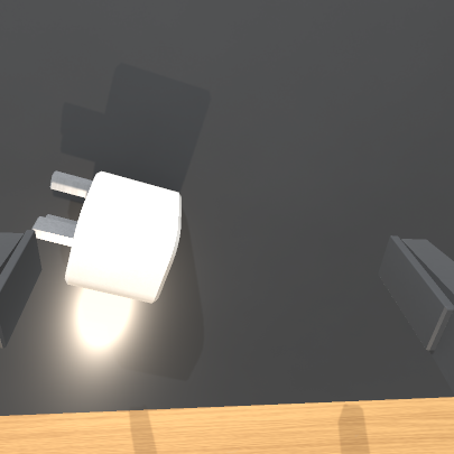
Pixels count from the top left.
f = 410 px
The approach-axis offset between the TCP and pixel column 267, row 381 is 7.1 cm.
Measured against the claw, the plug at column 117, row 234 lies left.
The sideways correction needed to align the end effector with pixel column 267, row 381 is 4.1 cm right.
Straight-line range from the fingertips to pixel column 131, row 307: 11.8 cm.
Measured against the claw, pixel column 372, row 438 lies right.
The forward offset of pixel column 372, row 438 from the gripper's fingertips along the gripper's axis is 7.2 cm.
